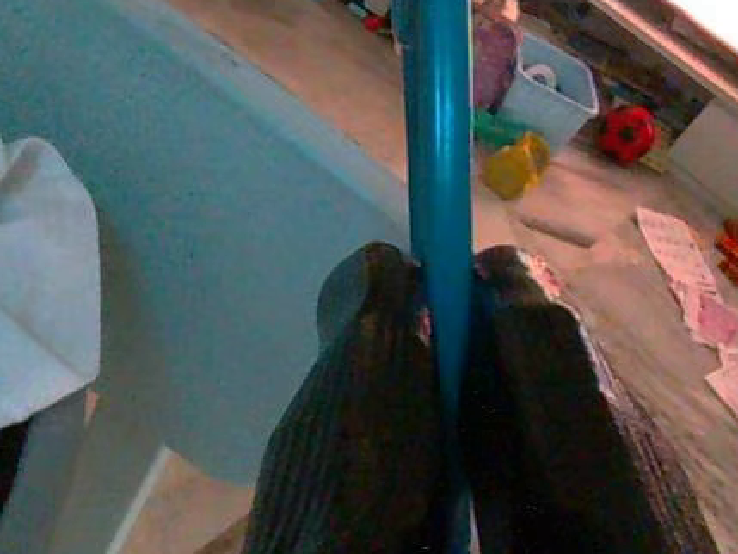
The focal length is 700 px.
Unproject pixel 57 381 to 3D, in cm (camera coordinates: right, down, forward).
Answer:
(-9.3, 3.1, 21.0)

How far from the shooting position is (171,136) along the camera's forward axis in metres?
0.287

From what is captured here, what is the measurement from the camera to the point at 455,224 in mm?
82

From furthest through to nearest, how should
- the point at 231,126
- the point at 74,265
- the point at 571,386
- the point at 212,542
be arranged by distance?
the point at 212,542 > the point at 231,126 > the point at 74,265 > the point at 571,386

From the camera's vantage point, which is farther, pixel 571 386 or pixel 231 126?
pixel 231 126

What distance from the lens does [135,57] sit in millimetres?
281

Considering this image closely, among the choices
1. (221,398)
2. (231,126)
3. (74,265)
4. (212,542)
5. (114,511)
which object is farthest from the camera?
(212,542)

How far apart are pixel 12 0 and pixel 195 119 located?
99mm

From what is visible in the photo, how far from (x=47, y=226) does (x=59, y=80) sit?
10.3 centimetres

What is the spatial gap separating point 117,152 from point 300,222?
0.293ft

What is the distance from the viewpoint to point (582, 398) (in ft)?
0.208

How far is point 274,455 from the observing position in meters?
0.065

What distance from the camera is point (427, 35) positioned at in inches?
3.33

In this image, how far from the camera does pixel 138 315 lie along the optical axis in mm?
330

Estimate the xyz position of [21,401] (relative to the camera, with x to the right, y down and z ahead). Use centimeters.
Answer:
(-9.8, 3.5, 19.8)

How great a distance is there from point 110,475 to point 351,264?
352 millimetres

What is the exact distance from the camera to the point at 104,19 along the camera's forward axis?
281 millimetres

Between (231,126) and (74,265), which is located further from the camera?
(231,126)

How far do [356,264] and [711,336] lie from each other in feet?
5.381

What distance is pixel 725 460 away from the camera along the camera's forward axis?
4.173 feet

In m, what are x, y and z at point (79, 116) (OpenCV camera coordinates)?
(-0.127, -0.070, 0.299)

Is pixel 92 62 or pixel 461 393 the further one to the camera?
pixel 92 62

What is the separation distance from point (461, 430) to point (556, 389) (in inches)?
0.63
